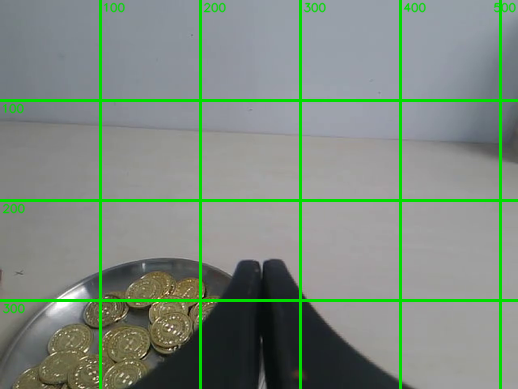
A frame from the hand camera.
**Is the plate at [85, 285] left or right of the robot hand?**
Left.

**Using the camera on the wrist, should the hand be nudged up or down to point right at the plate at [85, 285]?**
Down.

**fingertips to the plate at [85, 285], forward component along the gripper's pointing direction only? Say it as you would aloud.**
Nine inches.

